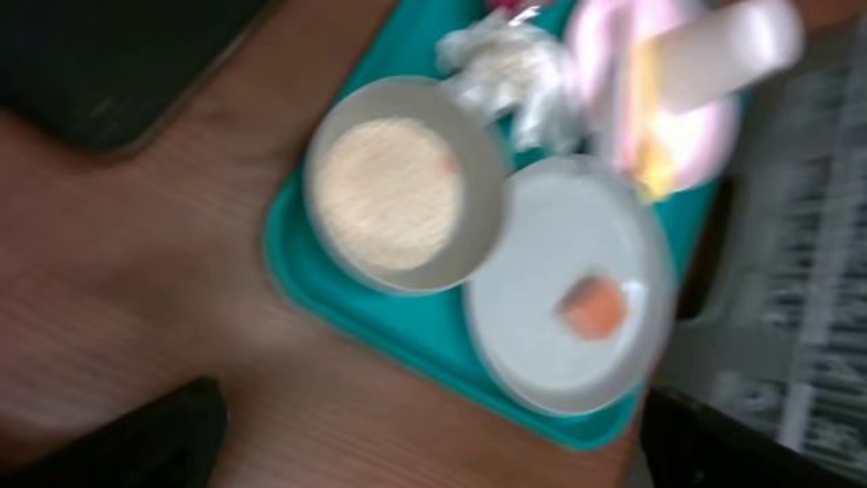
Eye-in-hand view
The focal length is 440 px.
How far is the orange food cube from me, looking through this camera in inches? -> Somewhere near 12.4 inches.
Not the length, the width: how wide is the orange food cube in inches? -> It's about 1.8 inches across.
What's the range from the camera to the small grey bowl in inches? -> The camera is 11.0 inches from the small grey bowl.
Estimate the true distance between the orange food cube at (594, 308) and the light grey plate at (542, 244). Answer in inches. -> ~2.3 inches
